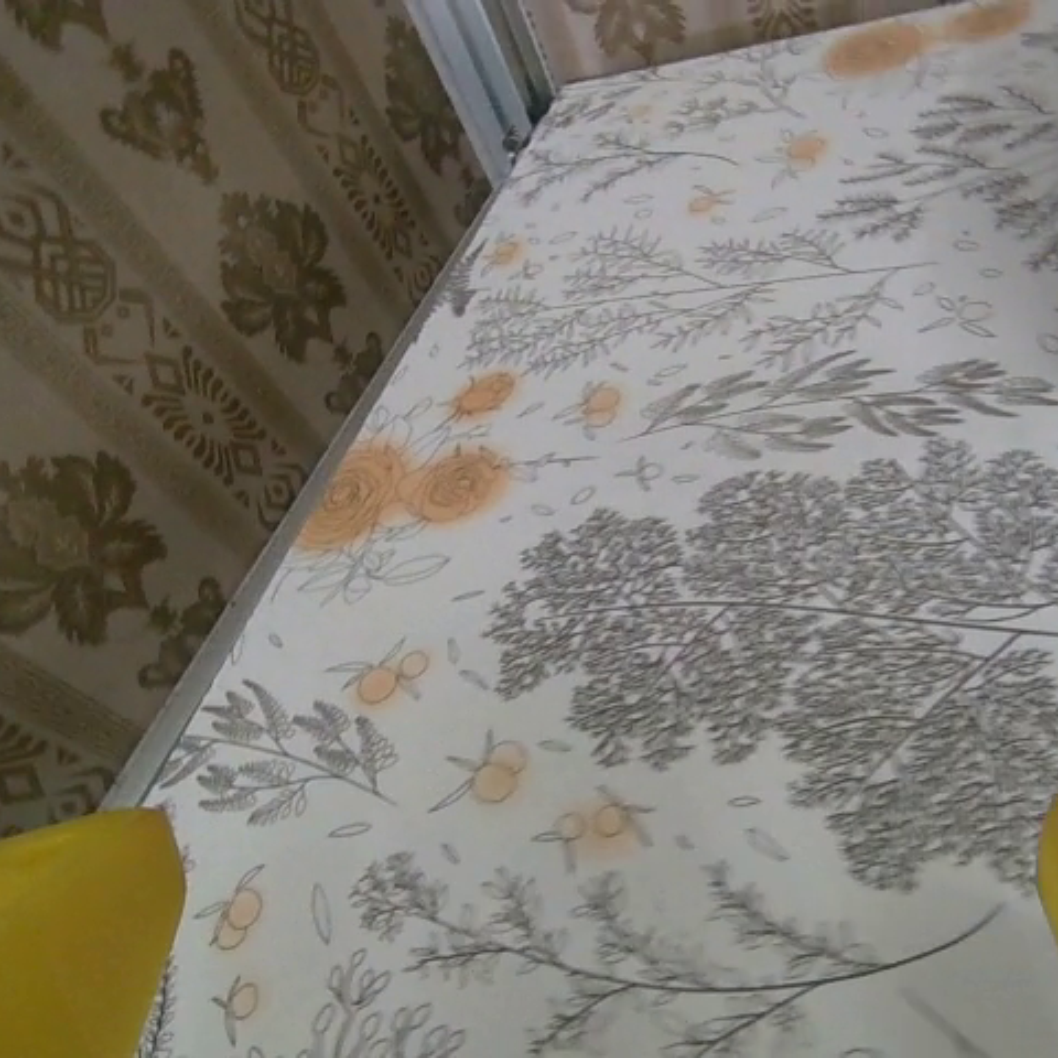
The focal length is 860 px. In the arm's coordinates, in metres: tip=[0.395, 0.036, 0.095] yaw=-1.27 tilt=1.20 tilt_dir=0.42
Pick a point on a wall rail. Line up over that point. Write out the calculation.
Wall rail: at (470, 89)
Going straight down, the gripper lands at: (747, 1012)
Offset right in the image: about -0.084 m
Offset up in the image: about 0.430 m
Image right, in the arm's axes = (cos(yaw), sin(yaw)) = (cos(-1.27), sin(-1.27)) = (0.296, -0.955)
Image up, in the arm's axes = (-sin(yaw), cos(yaw)) = (0.955, 0.296)
Move = offset right * image right + offset up * image up = -0.084 * (0.296, -0.955) + 0.430 * (0.955, 0.296) = (0.386, 0.208) m
New position = tip + move = (0.395, 0.036) + (0.386, 0.208) = (0.781, 0.244) m
Distance to move = sqrt(0.386^2 + 0.208^2) = 0.438 m
Lined up to begin with (within 0.02 m)? 0.438 >= 0.02, so no
